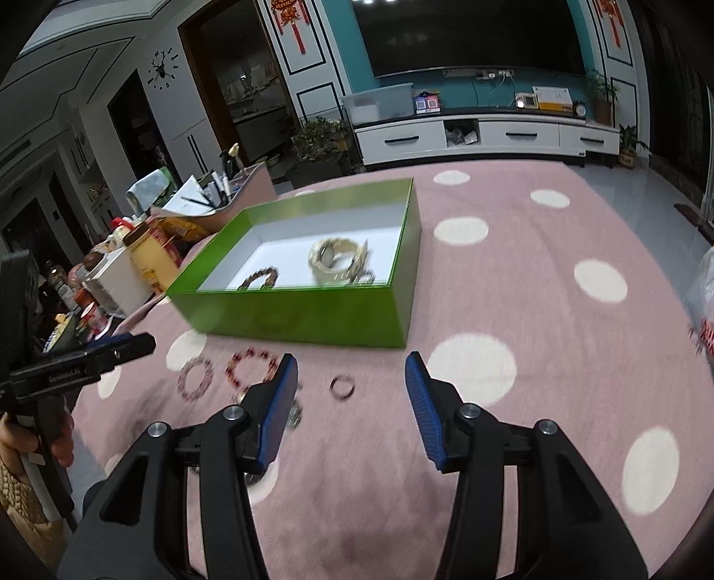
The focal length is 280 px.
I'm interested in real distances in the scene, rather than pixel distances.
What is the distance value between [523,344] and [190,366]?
349 millimetres

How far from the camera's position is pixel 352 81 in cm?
165.6

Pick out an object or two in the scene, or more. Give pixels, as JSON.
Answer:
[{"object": "small metal ring", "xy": [342, 386]}]

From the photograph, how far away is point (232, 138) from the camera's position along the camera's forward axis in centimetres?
233.3

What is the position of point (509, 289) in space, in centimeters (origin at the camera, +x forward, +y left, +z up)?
(24.0, -15.5, 0.0)

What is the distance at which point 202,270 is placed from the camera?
13.33 inches

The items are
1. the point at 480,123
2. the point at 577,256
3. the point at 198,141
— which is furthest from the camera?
the point at 198,141

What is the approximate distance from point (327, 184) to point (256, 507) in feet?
1.965

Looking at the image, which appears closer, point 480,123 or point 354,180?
point 354,180

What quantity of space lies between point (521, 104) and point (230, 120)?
2.691 meters

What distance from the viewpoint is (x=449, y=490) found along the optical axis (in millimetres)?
131

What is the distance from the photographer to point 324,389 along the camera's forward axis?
0.218 metres

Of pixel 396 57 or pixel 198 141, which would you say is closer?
pixel 396 57

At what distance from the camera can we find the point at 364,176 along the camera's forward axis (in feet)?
1.867

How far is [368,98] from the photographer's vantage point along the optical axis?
1.503m

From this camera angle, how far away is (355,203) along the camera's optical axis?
36.5 centimetres

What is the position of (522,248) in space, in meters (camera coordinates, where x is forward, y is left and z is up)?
(0.276, -0.199, 0.048)

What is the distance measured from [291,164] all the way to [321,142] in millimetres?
1377
